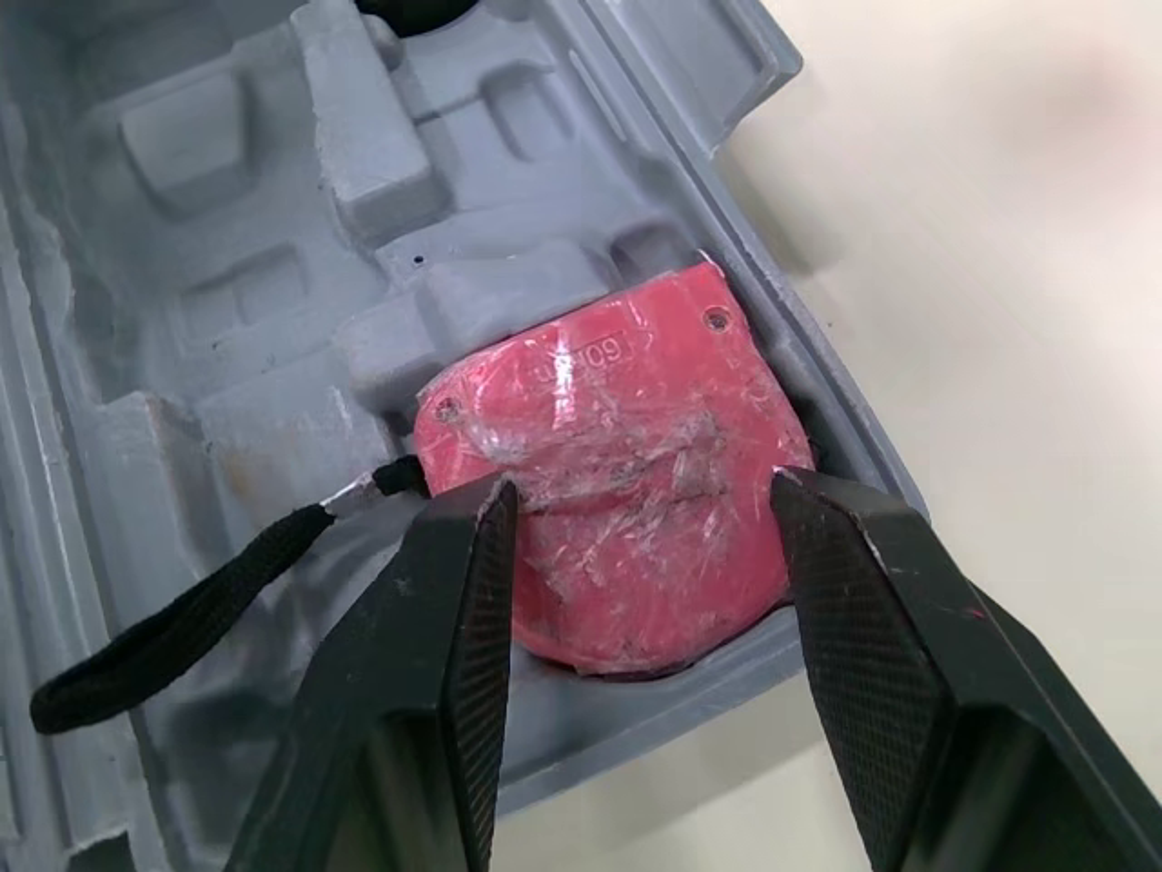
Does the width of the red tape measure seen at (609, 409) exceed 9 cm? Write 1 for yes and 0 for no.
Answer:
0
